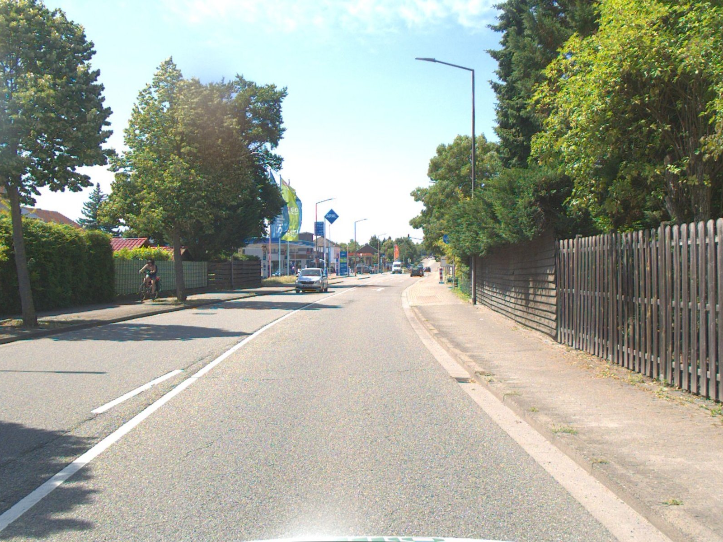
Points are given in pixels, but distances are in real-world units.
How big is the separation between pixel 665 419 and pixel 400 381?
3.78m

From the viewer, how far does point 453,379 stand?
10035mm

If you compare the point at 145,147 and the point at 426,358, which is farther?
the point at 145,147

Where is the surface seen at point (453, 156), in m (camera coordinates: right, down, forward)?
(6.05, -7.19, 48.15)

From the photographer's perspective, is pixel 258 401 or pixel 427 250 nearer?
pixel 258 401

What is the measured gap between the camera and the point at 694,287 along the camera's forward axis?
8.22m

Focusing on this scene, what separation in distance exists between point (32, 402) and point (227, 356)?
4.52m

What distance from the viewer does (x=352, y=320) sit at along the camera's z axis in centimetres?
2115

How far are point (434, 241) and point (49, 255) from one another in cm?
2970

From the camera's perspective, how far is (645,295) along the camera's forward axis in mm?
9575

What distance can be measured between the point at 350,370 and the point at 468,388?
2023mm

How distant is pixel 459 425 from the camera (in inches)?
279

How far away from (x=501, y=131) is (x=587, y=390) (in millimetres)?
18752

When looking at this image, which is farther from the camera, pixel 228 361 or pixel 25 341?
pixel 25 341

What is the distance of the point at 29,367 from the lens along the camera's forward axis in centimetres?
1040

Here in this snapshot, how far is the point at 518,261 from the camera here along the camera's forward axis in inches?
719

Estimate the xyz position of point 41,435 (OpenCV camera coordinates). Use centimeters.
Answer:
(-277, 136, 628)

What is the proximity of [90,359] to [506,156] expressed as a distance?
1872 cm

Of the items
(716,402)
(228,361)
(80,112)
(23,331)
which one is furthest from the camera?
(80,112)

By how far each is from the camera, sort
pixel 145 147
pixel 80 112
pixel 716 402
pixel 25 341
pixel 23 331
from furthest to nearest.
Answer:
pixel 145 147 → pixel 80 112 → pixel 23 331 → pixel 25 341 → pixel 716 402

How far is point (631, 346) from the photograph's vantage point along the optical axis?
10.1 m

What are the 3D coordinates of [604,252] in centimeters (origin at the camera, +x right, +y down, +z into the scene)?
(374, -27, 1131)

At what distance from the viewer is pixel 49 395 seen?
811 centimetres
